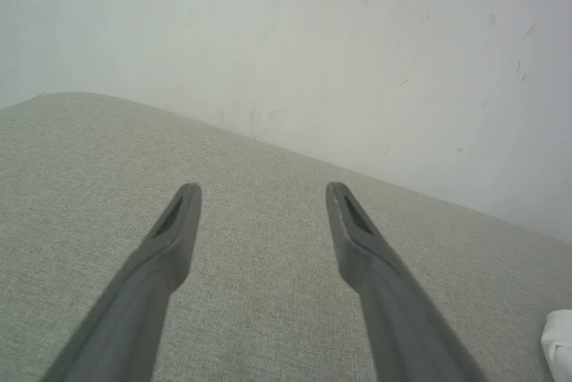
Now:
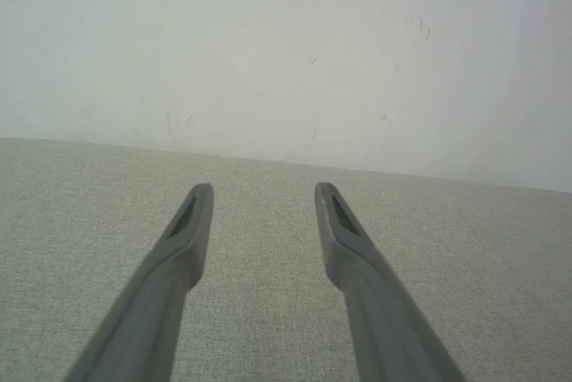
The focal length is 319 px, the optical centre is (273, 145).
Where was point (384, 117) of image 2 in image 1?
[459, 149]
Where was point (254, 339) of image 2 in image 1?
[354, 319]
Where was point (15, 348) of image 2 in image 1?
hidden
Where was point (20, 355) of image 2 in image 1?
hidden
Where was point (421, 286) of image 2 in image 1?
[497, 313]
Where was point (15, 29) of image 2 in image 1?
[142, 3]
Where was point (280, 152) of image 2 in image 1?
[348, 161]
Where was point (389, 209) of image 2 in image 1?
[464, 237]
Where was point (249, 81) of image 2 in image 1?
[337, 89]
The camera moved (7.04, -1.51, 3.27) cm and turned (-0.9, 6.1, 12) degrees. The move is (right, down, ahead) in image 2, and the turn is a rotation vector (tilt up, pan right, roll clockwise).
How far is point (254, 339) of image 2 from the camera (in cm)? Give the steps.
Same point in image 1: (354, 319)
Lens distortion: small
Corrected for the turn = (354, 319) rotated by (0.9, -6.1, -12) degrees = (351, 292)
Shift in x = 351 - 254 = 97 px
Pixels from centre = 351 - 273 = 78 px
Depth = (focal length * move right - pixels from centre * move ahead) / shift = (319 * 7.04 - 78 * 3.27) / 97 = (2245.76 - 255.06) / 97 = 1990.7 / 97 = 20.5 cm
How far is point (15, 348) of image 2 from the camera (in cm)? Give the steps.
Same point in image 1: hidden, so can't triangulate
Estimated depth: about 18.0 cm
